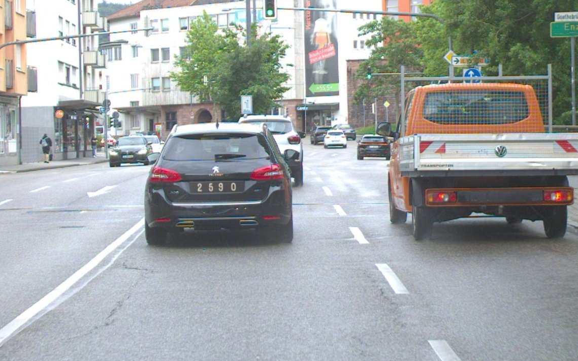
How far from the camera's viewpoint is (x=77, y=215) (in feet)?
88.7

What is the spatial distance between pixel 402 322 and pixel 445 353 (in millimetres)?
1699

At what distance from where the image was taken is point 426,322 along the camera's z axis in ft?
41.9

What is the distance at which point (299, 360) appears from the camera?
10.9 meters

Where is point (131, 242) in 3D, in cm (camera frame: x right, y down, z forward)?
(-190, 74, 2104)

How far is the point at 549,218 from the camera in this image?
19919 millimetres

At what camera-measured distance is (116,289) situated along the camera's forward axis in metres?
15.6

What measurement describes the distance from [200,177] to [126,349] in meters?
8.26

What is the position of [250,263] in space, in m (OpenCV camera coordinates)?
(-0.40, 0.84, 17.74)

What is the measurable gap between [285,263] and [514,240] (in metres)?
3.35

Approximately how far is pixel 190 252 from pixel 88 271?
218 centimetres

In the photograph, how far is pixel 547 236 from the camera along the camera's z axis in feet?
68.1

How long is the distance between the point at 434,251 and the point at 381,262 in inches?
42.1

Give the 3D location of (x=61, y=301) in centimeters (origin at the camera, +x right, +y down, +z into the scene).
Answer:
(-190, 101, 1459)

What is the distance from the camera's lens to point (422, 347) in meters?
11.6

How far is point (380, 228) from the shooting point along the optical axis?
2291 cm

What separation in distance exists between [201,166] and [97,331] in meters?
7.27

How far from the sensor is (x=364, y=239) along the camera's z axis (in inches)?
831
